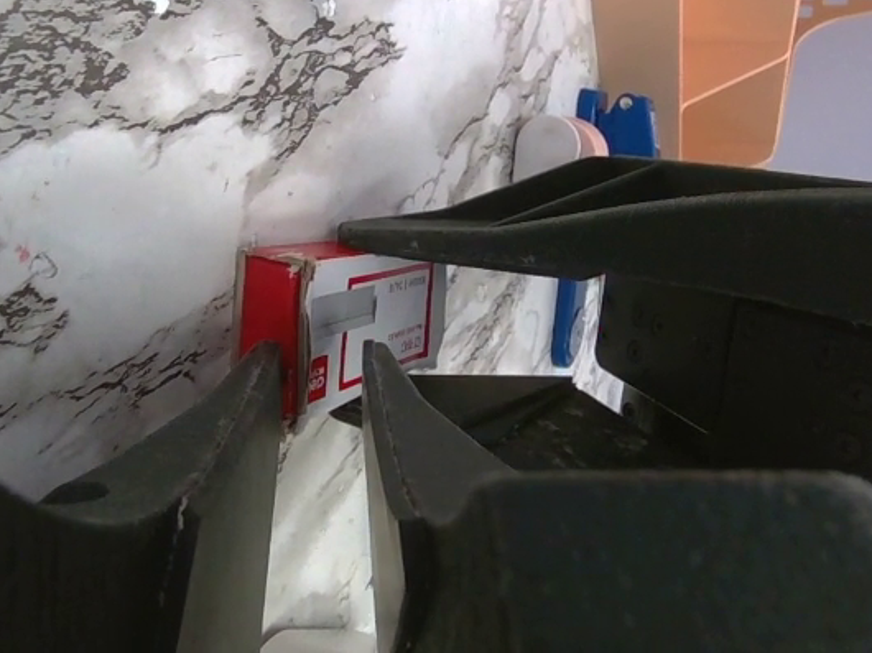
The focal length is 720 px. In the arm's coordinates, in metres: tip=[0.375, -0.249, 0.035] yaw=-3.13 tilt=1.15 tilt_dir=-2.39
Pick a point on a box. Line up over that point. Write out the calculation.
Box: at (331, 298)
Where the gripper would land: (307, 354)
Offset right in the picture ~ 0.008 m
Offset up in the picture ~ 0.010 m
Picture right, in the arm's axes = (cos(yaw), sin(yaw)) = (cos(-3.13), sin(-3.13)) = (-1.000, -0.012)
Picture up, in the arm's axes = (-sin(yaw), cos(yaw)) = (0.012, -1.000)
Move = offset right * picture right + offset up * picture up = 0.008 * (-1.000, -0.012) + 0.010 * (0.012, -1.000) = (-0.008, -0.010) m
Target = tip + move = (0.375, -0.249) + (-0.008, -0.010) = (0.367, -0.259) m
Length of the move = sqrt((-0.008)**2 + (-0.010)**2) = 0.013 m
Lined up to begin with (within 0.02 m)? 0.013 < 0.02, so yes
